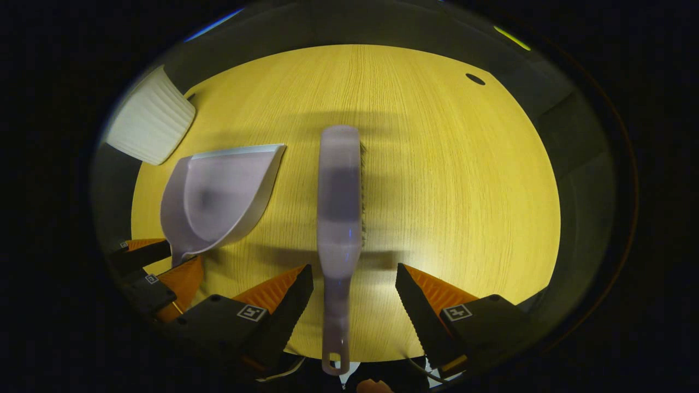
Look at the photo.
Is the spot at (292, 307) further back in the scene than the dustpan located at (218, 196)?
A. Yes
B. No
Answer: B.
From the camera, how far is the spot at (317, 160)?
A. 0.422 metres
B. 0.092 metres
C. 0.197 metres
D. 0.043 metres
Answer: C.
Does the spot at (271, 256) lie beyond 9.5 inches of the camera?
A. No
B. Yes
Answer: A.
